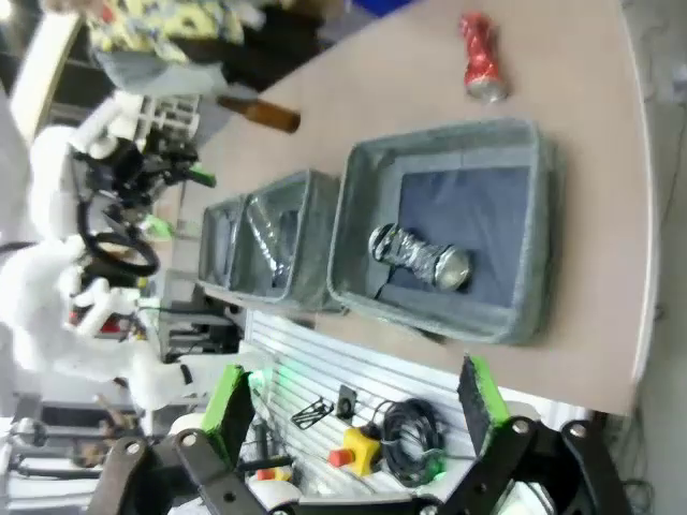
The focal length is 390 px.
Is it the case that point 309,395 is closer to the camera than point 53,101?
Yes

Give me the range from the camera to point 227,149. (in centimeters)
Approximately 119.7 centimetres

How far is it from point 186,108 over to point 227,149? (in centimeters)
Approximately 463.6 centimetres

